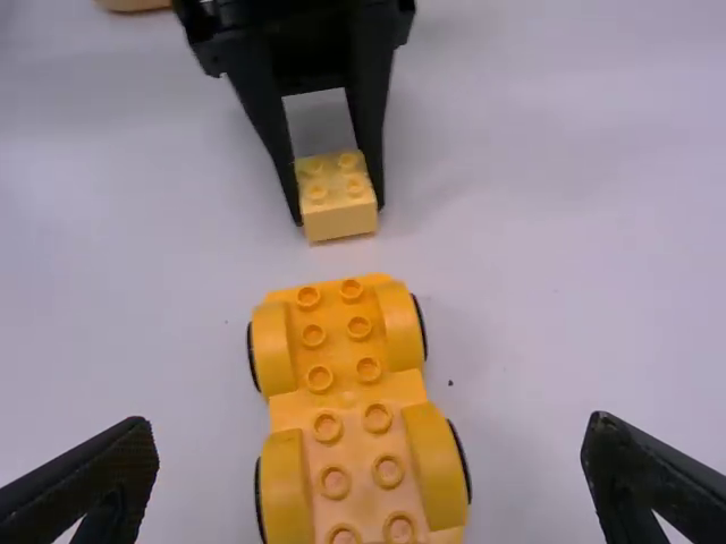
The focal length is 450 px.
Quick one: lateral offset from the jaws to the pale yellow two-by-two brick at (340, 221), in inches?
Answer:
left by 0.5 inches
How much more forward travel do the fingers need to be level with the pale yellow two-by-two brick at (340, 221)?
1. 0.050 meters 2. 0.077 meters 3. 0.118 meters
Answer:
3
